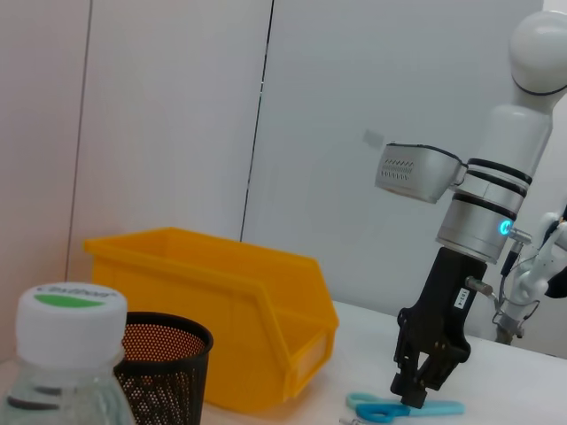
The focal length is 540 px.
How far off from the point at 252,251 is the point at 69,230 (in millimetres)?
188

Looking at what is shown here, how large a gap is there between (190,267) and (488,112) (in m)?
0.534

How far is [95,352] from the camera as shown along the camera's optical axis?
16.2 cm

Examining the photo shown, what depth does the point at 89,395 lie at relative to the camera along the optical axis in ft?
0.547

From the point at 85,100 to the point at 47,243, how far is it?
0.145 meters

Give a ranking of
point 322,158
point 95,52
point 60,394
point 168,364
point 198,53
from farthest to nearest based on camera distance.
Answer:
point 322,158 → point 198,53 → point 95,52 → point 168,364 → point 60,394

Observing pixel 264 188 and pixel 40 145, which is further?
pixel 264 188

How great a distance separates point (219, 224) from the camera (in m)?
0.849

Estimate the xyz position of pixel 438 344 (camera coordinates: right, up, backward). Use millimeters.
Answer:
(142, -115, -480)

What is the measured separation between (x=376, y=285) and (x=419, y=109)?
11.08 inches

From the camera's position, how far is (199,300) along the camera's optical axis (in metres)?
0.457

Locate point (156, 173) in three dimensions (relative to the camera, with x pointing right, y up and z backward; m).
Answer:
(-0.150, 0.051, -0.668)

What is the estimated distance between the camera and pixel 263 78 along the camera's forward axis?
892 millimetres

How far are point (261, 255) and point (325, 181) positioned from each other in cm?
33.2

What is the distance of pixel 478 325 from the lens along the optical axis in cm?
82.0

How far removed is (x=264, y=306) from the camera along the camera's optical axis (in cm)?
43.0

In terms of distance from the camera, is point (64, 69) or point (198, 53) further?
point (198, 53)

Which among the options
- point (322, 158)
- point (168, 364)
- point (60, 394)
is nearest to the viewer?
point (60, 394)

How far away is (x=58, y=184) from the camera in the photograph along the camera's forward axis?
0.525 metres

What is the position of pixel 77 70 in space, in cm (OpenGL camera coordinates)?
(-19.1, 13.8, -52.0)

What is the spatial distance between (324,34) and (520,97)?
1.409 ft

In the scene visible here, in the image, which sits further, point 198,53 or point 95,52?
point 198,53

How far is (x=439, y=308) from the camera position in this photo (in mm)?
482
